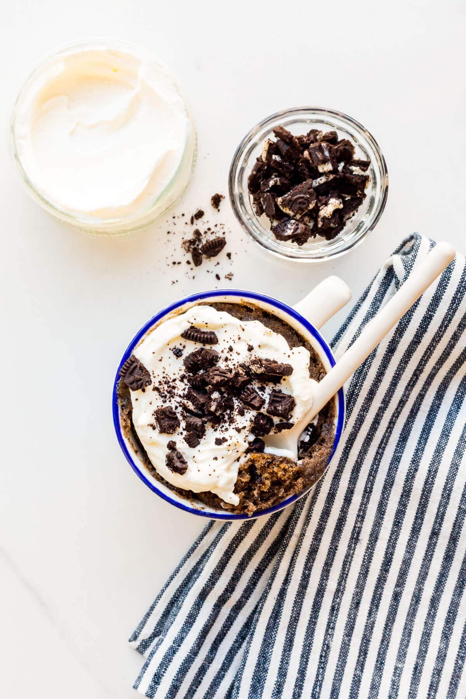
Query: Measure the straight-line distance from the chocolate cake at (272,415) to the small glass bowl at (161,196). Roughly is fine.
Result: 119mm
Query: Guess how far the cream swirl at (100,132) is from the lens. Roughly is fine.
Result: 408mm
Query: Hey, which is nearer the camera, the spot at pixel (53,275) or the mug cake at (226,406)?
Result: the mug cake at (226,406)
Query: Find the depth of the ceramic spoon at (365,343). Roughly is fine.
Result: 355mm
